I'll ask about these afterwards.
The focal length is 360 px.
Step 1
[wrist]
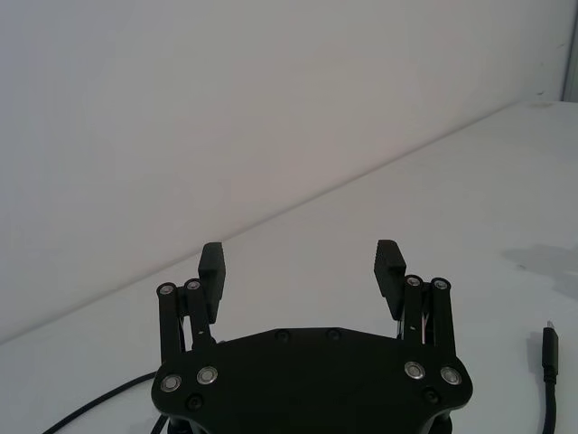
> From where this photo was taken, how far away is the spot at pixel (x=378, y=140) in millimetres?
610
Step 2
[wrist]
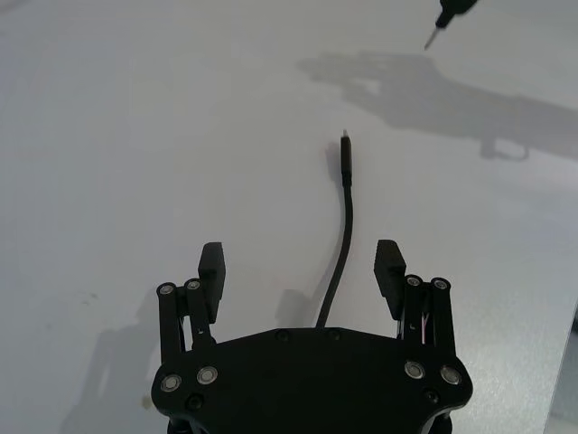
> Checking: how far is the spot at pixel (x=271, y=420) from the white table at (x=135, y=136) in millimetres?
246
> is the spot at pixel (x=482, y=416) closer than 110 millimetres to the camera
No
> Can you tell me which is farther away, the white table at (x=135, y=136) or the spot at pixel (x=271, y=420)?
white table at (x=135, y=136)
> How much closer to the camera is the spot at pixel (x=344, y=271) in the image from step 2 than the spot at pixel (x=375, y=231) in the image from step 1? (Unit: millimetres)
208
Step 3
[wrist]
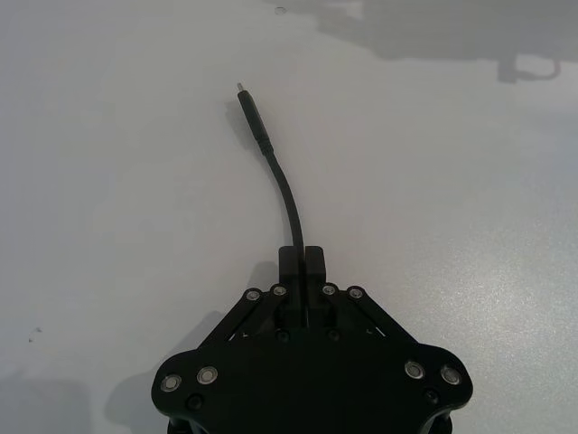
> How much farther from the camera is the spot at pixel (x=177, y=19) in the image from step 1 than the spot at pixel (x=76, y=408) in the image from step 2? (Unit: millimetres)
208
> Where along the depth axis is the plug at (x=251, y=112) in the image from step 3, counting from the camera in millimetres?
196
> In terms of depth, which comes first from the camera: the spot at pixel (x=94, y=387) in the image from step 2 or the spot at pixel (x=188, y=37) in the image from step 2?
spot at pixel (x=94, y=387) in the image from step 2
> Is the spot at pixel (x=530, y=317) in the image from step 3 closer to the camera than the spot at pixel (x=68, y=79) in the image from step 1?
Yes
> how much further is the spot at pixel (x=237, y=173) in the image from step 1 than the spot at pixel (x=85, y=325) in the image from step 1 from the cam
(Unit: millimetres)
77
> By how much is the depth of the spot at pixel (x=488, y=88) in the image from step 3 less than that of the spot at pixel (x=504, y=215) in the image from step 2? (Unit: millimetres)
34
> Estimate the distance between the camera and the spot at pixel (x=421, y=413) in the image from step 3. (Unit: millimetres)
90
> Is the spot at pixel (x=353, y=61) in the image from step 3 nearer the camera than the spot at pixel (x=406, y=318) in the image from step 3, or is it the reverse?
spot at pixel (x=406, y=318) in the image from step 3
